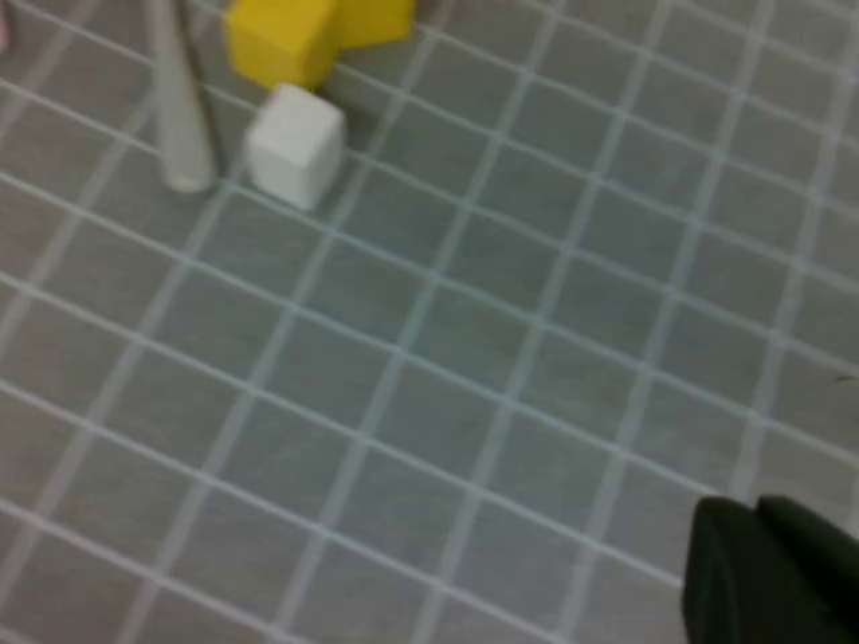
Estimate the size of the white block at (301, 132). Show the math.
Physical size ≈ 4.5 cm
Opposite edges: (271, 193), (318, 98)
Size in the image = sqrt((318 - 271)^2 + (193 - 98)^2) = 106 px
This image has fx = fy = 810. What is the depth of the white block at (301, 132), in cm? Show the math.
Distance from the camera = focal length * physical size / size in the image = 810 * 4.5 / 106 = 34.4 cm
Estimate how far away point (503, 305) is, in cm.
34.7
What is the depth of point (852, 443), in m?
0.343
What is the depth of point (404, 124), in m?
0.370
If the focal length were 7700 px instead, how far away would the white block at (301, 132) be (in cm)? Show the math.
Distance from the camera = focal length * physical size / size in the image = 7700 * 4.5 / 106 = 326.9 cm
